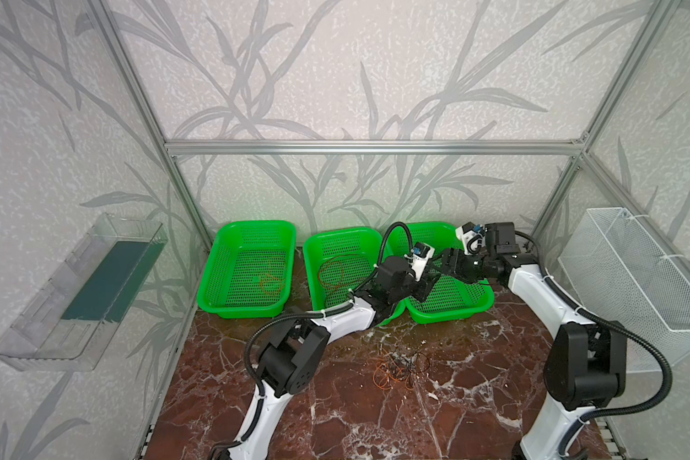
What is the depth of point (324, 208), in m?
1.165
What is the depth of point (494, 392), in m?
0.892
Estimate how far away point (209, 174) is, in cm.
105.4
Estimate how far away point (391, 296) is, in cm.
79.6
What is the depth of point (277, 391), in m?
0.571
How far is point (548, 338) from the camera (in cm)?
100.2
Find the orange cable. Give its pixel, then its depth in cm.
(269, 281), 112.8 cm
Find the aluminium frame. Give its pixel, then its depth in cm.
(584, 146), 95.5 cm
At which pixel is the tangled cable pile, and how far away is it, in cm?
(393, 365), 93.0 cm
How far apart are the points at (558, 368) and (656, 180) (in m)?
0.577
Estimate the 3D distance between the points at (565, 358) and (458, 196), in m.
0.740
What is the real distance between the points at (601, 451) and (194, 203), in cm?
133.1
